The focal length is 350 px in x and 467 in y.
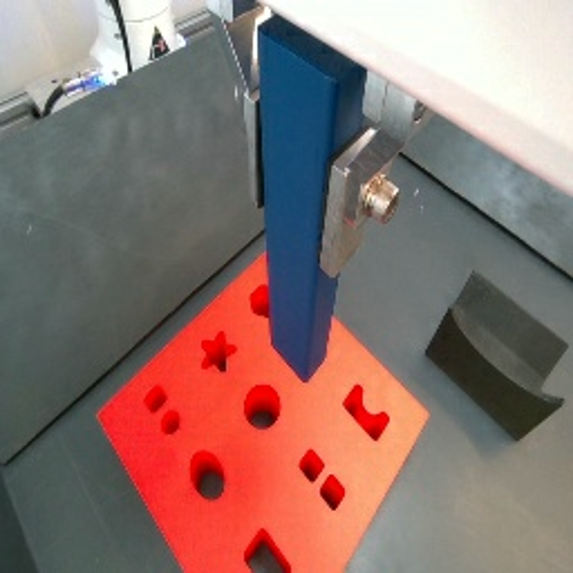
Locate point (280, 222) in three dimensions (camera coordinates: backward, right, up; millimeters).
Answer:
(-155, 1, 22)

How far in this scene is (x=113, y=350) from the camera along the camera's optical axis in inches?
15.78

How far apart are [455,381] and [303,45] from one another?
0.39m

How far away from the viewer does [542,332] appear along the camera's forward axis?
1.360 ft

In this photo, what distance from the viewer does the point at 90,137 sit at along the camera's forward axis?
0.38 m

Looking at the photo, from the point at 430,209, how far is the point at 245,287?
0.33 metres

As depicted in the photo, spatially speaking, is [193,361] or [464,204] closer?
[193,361]

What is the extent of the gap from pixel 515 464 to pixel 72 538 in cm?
45.2

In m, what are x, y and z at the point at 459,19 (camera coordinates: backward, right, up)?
(-0.063, 0.033, 0.037)

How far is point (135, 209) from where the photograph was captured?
0.41 m

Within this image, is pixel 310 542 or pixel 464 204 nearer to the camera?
pixel 310 542

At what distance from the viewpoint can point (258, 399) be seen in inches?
14.40

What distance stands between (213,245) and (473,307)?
34.3cm

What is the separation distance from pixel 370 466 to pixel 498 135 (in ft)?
0.96

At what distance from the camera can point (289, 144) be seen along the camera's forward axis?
0.13m

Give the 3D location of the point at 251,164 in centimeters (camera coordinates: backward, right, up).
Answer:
(-15.2, -1.2, 4.0)

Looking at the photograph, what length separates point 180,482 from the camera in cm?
30.6

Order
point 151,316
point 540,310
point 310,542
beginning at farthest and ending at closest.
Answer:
point 540,310
point 151,316
point 310,542

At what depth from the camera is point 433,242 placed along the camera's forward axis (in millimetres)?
518

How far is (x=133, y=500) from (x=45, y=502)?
8.4 centimetres

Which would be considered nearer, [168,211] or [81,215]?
[81,215]

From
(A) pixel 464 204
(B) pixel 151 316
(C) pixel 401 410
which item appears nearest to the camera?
(C) pixel 401 410

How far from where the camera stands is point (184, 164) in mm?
441
